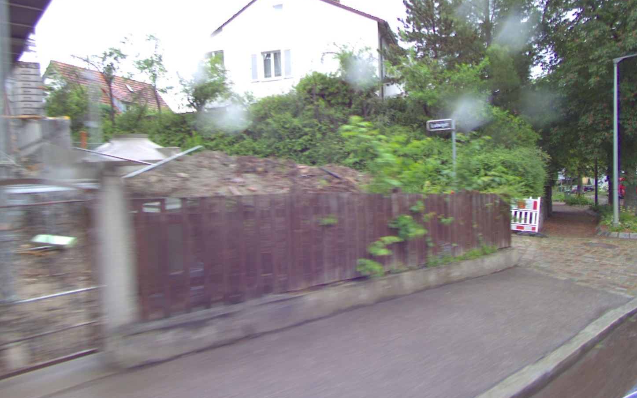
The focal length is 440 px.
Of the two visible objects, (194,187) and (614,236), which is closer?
(194,187)

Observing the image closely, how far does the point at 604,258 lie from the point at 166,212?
927 centimetres

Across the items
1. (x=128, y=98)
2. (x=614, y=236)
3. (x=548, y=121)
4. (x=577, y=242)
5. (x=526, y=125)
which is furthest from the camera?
(x=128, y=98)

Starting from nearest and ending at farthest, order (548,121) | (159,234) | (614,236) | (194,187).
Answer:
(159,234), (194,187), (614,236), (548,121)

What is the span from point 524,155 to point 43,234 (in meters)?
13.6

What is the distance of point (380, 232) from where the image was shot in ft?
17.1

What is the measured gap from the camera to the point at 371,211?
502 cm

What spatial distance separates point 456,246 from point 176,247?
3.90 metres

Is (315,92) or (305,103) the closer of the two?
(315,92)

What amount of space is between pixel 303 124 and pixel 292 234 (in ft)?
41.8

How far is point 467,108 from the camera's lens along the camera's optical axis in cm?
1462

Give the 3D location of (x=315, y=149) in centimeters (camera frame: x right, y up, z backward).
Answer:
(-14, 176, -1597)

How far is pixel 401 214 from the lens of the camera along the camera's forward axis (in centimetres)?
546

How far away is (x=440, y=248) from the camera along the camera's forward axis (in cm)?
614

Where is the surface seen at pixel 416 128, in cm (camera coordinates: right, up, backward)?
(359, 252, -1654)

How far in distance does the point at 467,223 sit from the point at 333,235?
9.77 feet

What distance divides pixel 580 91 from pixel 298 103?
10.5m

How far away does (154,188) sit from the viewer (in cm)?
664

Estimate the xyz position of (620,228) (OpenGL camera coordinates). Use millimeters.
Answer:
(9071, -852, -14037)

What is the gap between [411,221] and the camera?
5.32m

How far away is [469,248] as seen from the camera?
6.80m

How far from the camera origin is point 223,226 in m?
3.62

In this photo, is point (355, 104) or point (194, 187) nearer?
point (194, 187)
